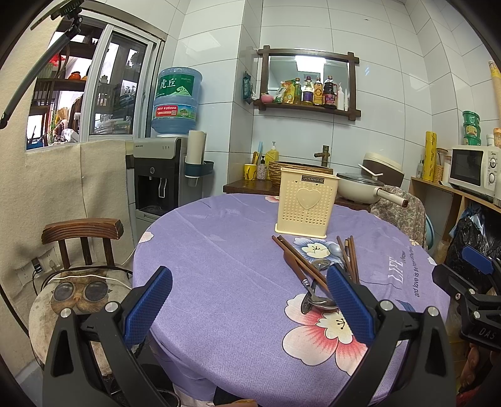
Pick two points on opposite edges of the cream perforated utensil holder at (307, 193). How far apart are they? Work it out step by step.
True size ≈ 13.0 cm
Edge pixels: (279, 200), (332, 207)
Apparent size = √((332 − 279)² + (207 − 200)²) = 53 px
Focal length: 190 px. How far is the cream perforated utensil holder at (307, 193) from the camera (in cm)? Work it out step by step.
Distance from the camera = focal length × true size ÷ apparent size = 190 × 13.0 ÷ 53 = 46.6 cm
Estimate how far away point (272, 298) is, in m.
0.248
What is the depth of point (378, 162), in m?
0.957
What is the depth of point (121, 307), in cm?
6.3
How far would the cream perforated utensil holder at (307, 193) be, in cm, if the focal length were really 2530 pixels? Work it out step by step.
Distance from the camera = focal length × true size ÷ apparent size = 2530 × 13.0 ÷ 53 = 620.6 cm
